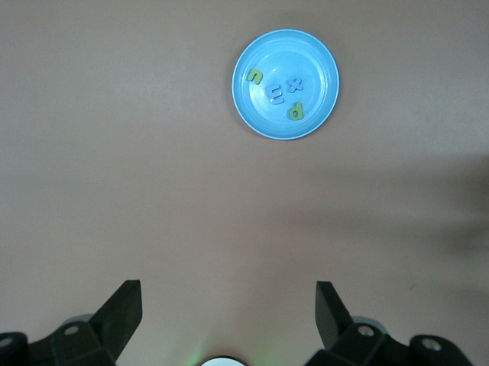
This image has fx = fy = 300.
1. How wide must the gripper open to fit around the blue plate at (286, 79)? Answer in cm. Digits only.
19.8
